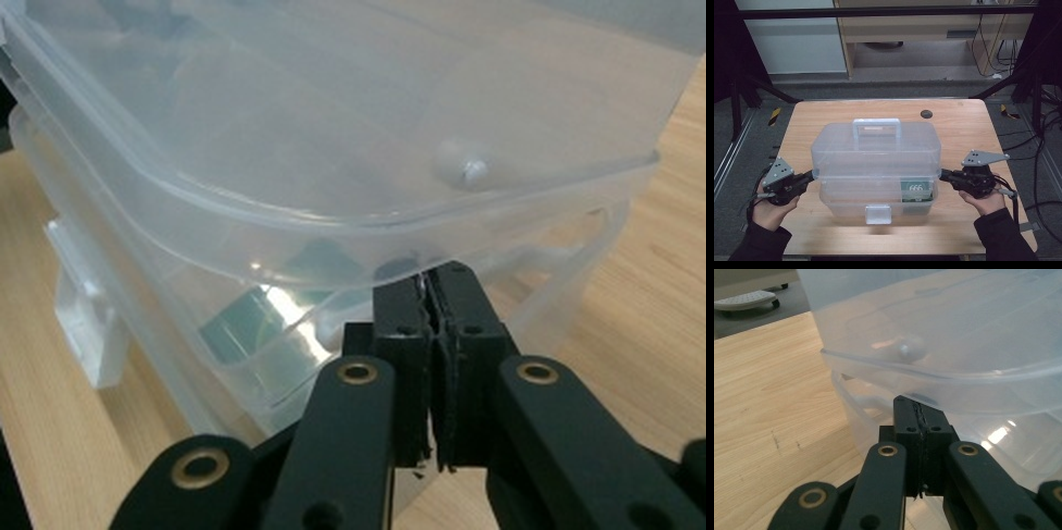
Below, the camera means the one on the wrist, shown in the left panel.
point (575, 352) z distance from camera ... 25.4 cm
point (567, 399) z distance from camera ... 6.4 cm
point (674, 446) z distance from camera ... 21.6 cm
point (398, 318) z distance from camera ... 8.2 cm
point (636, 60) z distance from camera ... 16.4 cm
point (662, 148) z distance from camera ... 34.3 cm
